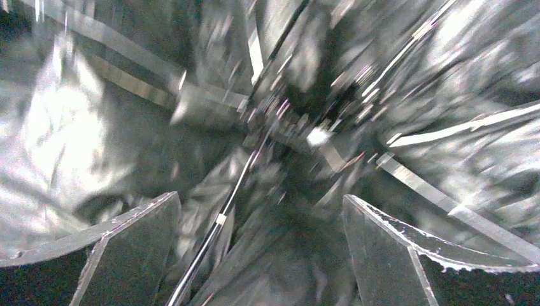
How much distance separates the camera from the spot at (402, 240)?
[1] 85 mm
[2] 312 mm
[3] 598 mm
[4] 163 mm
[1]
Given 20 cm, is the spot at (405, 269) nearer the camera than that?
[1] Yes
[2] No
[1]
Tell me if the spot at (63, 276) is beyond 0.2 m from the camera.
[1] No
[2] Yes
[1]
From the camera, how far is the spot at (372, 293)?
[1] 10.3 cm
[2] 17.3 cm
[1]
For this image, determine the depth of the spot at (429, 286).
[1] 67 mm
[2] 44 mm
[1]
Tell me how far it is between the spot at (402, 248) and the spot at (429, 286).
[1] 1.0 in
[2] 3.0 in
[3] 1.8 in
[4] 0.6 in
[4]
